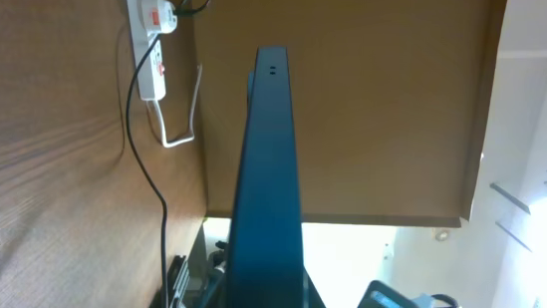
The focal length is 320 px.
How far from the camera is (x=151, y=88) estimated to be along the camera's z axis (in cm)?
50.2

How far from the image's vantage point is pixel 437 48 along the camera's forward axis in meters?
0.826

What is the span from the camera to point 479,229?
105.82 inches

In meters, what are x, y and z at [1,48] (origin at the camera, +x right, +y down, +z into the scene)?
(-0.213, -0.083, 0.250)

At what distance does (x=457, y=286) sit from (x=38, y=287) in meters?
3.318

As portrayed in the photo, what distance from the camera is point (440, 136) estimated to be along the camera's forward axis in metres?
0.887

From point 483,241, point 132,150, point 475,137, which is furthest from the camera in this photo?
point 483,241

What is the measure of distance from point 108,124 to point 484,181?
113.96 inches

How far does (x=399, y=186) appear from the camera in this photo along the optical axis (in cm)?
93.9

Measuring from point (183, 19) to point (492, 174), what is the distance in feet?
8.854

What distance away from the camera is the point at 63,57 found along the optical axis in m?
0.321

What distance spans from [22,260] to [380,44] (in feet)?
2.721

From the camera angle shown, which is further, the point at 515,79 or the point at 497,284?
the point at 497,284

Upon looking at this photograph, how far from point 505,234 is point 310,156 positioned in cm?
261.6

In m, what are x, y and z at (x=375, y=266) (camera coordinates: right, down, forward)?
(0.888, 0.985, 2.826)

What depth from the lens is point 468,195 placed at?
0.921m

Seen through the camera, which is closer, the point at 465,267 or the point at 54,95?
the point at 54,95

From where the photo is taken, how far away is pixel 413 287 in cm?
286.3

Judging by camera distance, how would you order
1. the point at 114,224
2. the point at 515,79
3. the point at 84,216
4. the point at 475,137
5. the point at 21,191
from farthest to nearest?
the point at 515,79 > the point at 475,137 > the point at 114,224 > the point at 84,216 > the point at 21,191

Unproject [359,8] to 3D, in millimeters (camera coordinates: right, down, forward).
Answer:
(216, -367, 812)

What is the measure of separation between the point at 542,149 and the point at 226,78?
8.865 feet

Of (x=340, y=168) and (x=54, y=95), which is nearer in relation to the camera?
(x=54, y=95)

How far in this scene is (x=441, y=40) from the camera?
2.694 feet
